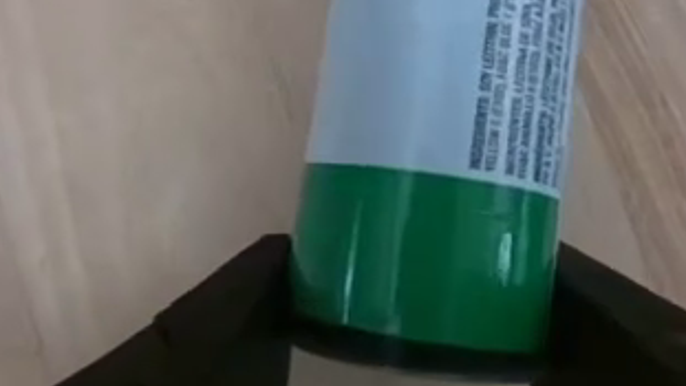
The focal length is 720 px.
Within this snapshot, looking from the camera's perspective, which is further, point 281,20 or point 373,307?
point 281,20

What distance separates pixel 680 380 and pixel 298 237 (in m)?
0.045

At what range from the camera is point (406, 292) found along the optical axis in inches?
3.13

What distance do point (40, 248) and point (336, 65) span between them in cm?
5.7

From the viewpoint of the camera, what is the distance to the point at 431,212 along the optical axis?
80 mm

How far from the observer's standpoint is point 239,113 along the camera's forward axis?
115 mm

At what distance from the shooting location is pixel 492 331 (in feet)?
0.263

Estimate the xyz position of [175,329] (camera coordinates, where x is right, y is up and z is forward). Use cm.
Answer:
(-1.7, -1.4, 7.4)

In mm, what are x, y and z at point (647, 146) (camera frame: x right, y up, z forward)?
(51, 8, 120)

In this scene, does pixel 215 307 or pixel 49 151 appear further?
pixel 49 151

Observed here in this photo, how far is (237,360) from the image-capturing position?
7.1 centimetres

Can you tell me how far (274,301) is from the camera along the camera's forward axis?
0.284ft

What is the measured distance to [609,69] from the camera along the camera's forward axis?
0.120 meters

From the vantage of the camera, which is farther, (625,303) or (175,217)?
(175,217)

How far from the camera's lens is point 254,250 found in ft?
0.324

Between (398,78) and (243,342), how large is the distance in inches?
1.34

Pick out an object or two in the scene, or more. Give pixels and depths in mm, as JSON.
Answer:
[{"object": "bottle", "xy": [453, 27], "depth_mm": 82}]

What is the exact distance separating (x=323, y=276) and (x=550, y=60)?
3.7 cm
